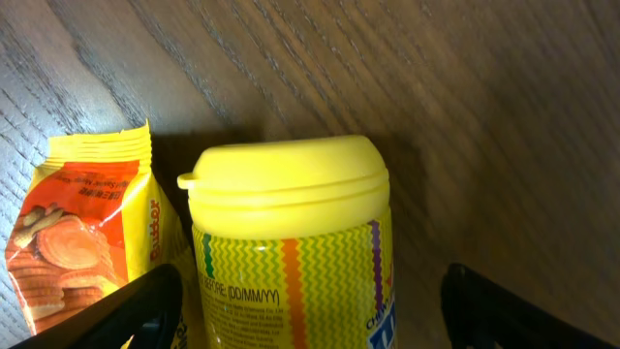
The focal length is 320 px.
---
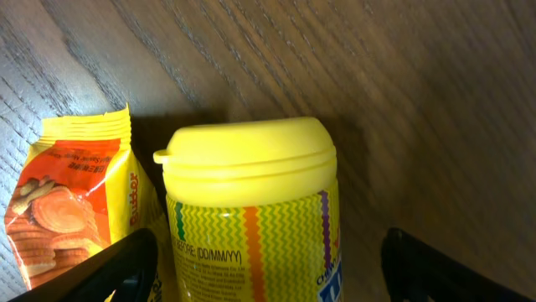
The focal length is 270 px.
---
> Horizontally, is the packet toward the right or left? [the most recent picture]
left
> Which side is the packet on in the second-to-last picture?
left
